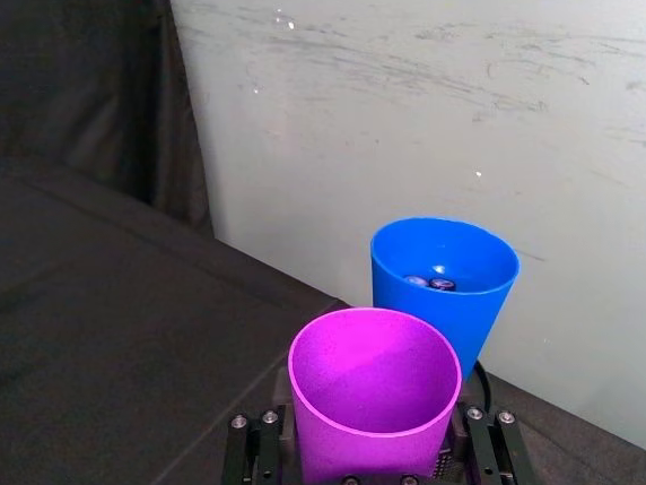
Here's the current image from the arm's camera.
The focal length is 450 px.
the spot at pixel (149, 328) depth (from camera) (mm):
396
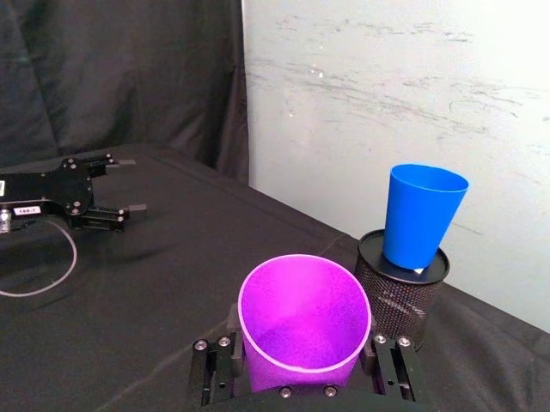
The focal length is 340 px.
the spot at pixel (280, 42) depth (from camera) (mm):
850
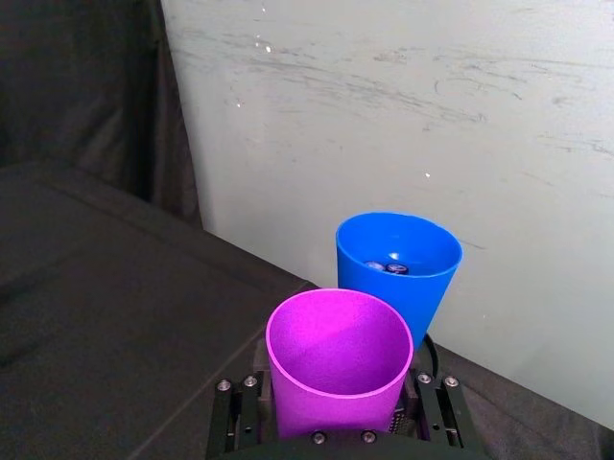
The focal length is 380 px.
the spot at pixel (455, 403) depth (from camera) (mm):
126
